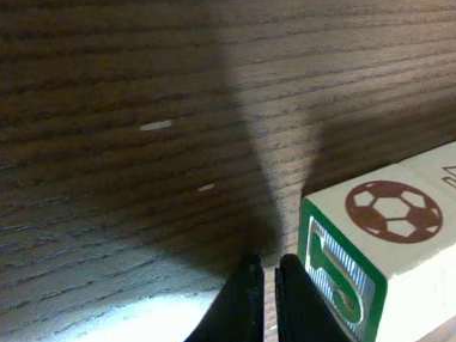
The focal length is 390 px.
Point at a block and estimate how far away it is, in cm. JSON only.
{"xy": [388, 231], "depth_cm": 8.3}
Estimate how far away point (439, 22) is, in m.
0.093
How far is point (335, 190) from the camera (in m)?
0.096
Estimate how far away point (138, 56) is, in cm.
6.1
